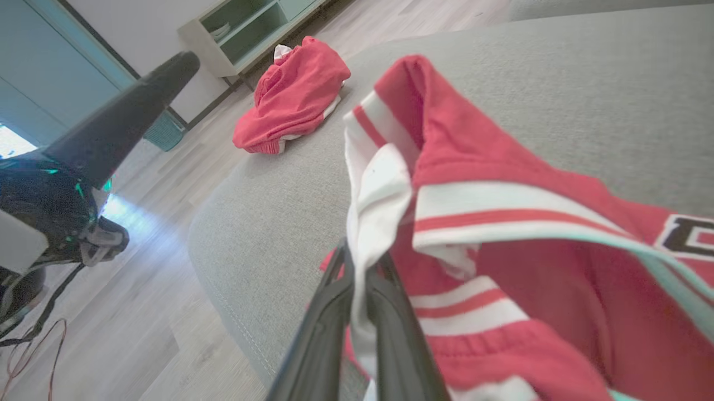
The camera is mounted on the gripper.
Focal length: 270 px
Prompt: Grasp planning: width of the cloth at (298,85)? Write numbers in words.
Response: ninety-six millimetres

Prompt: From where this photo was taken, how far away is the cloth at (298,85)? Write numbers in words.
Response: three hundred forty-four millimetres

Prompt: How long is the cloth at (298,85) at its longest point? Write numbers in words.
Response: one hundred sixty-one millimetres

